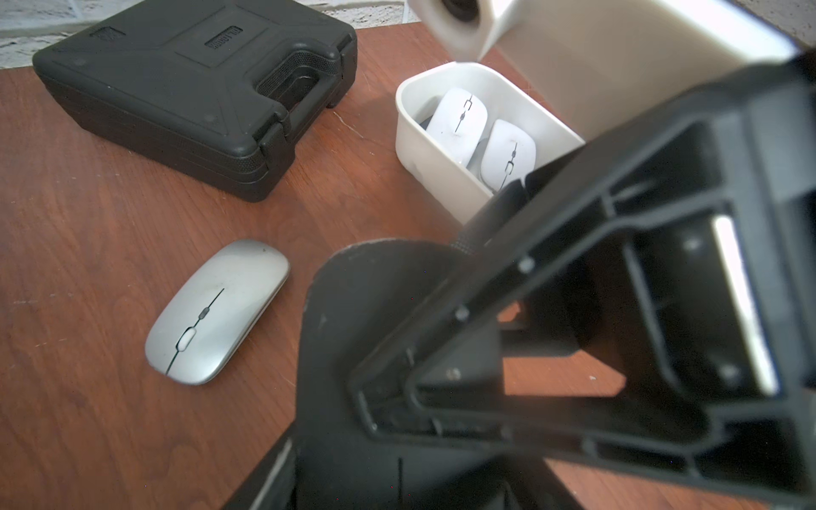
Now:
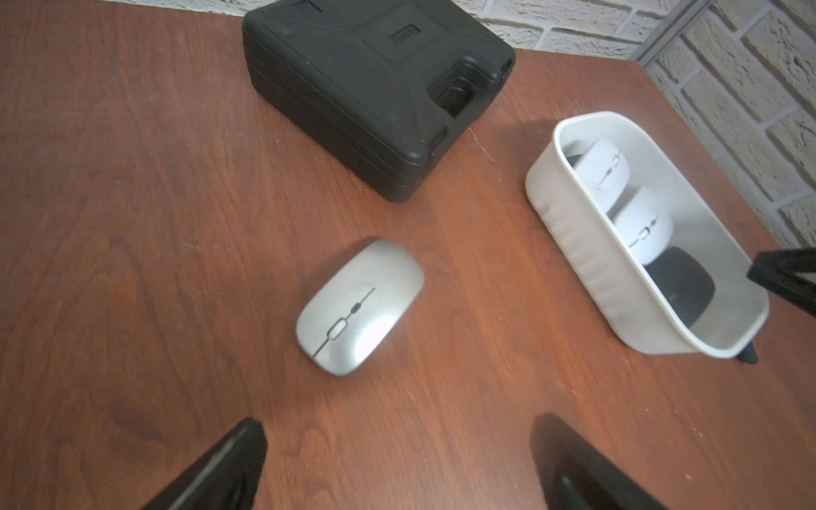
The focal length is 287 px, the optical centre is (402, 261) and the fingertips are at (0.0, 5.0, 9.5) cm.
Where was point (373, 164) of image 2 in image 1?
[212, 170]
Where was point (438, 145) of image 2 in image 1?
[266, 134]
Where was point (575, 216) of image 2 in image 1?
[434, 167]
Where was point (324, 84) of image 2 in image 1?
[131, 104]
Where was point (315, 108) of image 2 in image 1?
[137, 130]
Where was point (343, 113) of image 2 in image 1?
[159, 127]
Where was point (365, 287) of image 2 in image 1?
[213, 291]
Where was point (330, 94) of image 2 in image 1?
[141, 113]
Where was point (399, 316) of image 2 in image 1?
[262, 309]
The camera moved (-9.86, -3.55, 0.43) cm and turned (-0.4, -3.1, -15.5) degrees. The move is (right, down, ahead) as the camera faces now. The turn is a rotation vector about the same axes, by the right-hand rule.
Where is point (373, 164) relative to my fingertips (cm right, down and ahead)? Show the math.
Same point in image 1: (212, 170)
Lens distortion: small
With the camera's turn undone = (212, 170) rotated by (0.4, 3.1, 15.5) degrees = (263, 127)
Disparity in x = 263 − 373 = -110 px
Pixels from centre = 263 − 402 = -139 px
Depth = (focal length × move right − pixels from centre × move ahead) / disparity = (287 × (-9.86) − (-139) × 0.43) / (-110) = (-2829.82 − (-59.77)) / (-110) = -2770.05 / (-110) = 25.2 cm
Right of the camera ≈ -2.5 cm
Down from the camera ≈ -8.0 cm
Offset = (right, down, depth) − fingertips = (-2.5, -8.0, 25.2) − (0.0, 5.0, 9.5) = (-2.5, -13.0, 15.7) cm
Between the fingers? no
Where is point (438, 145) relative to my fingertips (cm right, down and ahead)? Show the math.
Same point in image 1: (266, 134)
Lens distortion: small
With the camera's turn undone = (266, 134) rotated by (0.4, 3.1, 15.5) degrees = (322, 105)
Disparity in x = 322 − 438 = -116 px
Pixels from centre = 322 − 402 = -80 px
Depth = (focal length × move right − pixels from centre × move ahead) / disparity = (287 × (-9.86) − (-80) × 0.43) / (-116) = (-2829.82 − (-34.4)) / (-116) = -2795.42 / (-116) = 24.1 cm
Right of the camera ≈ 3.0 cm
Down from the camera ≈ -9.1 cm
Offset = (right, down, depth) − fingertips = (3.0, -9.1, 24.1) − (0.0, 5.0, 9.5) = (3.0, -14.1, 14.6) cm
Between the fingers? no
